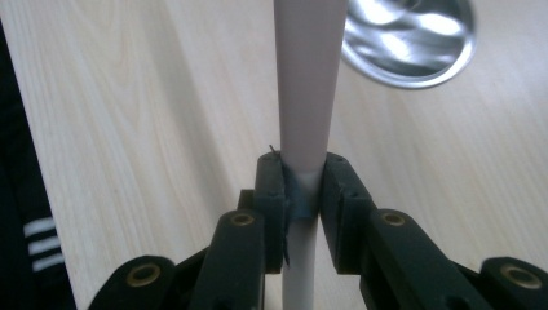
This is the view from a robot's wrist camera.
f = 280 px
Which is closer to the camera if you compare the surface at (42, 216) and the surface at (160, 291)? Return JSON. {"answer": "surface at (160, 291)"}
Give me the depth of the surface at (199, 158). Answer in millimeters. Return JSON. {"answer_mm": 194}
Can you tell me which is farther away, the surface at (454, 83) or the surface at (40, 169)? Return JSON. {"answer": "surface at (454, 83)"}
Work out how far the surface at (414, 200) is from the camera's viewpoint. Answer in millimeters. Return JSON. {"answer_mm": 213}
I'd like the distance from the camera to the surface at (114, 217). Answer in millimeters. Return JSON. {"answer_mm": 180}
